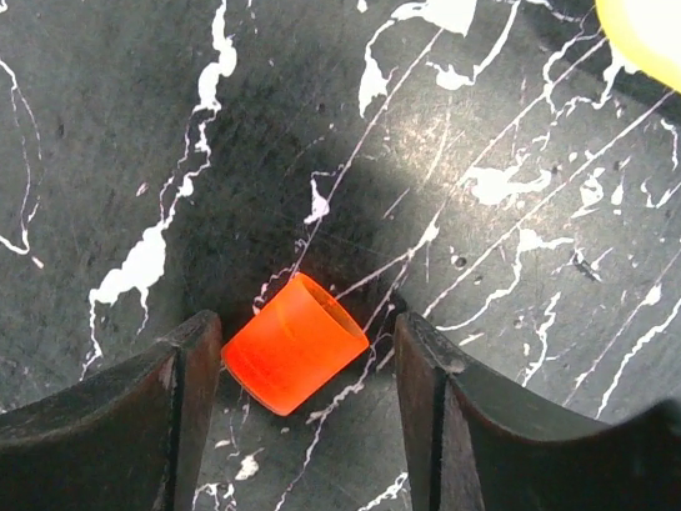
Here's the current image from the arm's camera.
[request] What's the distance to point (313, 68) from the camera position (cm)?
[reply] 13.7
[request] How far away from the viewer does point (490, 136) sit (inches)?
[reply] 5.5
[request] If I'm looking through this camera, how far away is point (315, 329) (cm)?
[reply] 13.3
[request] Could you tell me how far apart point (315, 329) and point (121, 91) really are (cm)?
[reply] 7.8
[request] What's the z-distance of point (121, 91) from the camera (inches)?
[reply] 5.4
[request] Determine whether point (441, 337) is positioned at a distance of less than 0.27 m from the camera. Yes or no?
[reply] yes
